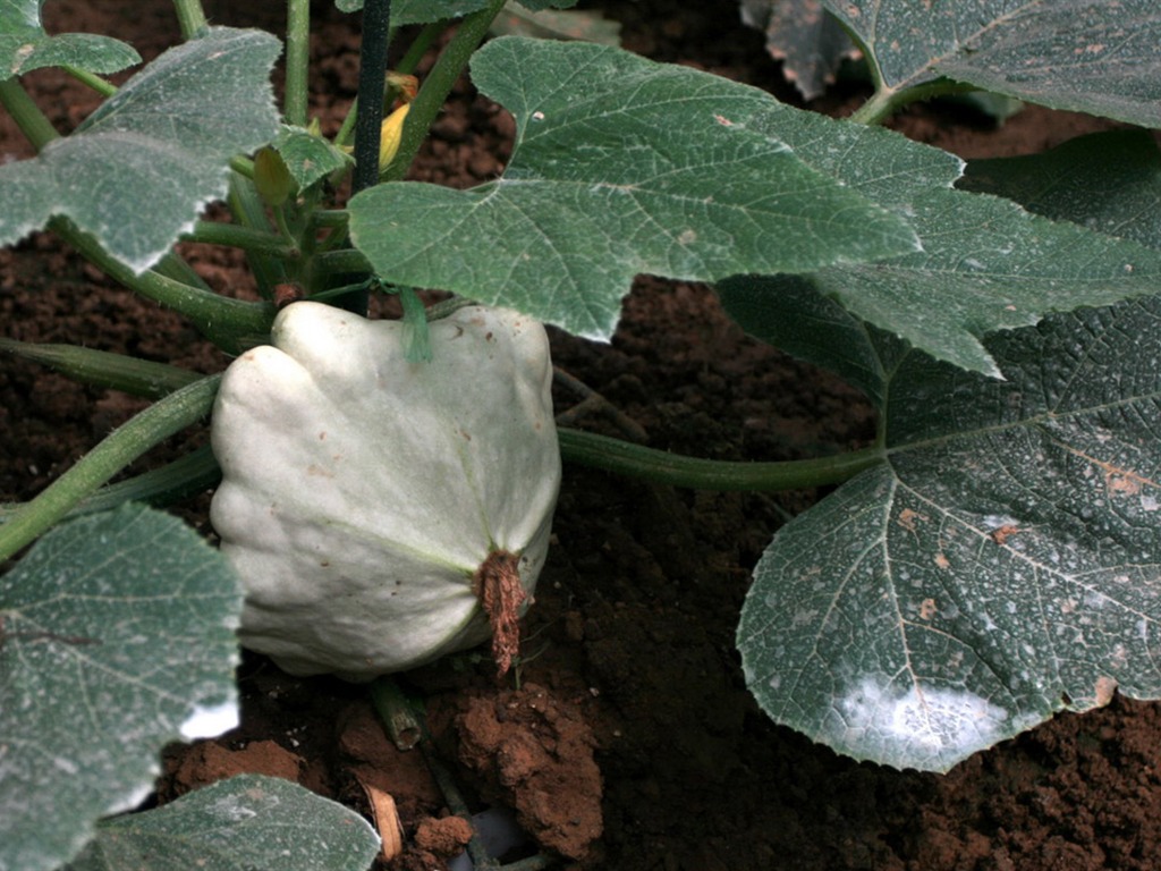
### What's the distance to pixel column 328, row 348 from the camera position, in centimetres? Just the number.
71.8

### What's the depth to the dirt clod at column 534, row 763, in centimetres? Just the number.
74.8

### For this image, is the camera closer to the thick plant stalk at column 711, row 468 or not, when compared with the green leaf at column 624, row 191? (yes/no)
no

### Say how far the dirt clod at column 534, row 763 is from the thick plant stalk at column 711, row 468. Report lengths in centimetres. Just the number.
13.5

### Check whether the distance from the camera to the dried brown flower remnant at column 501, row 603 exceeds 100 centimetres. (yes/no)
no

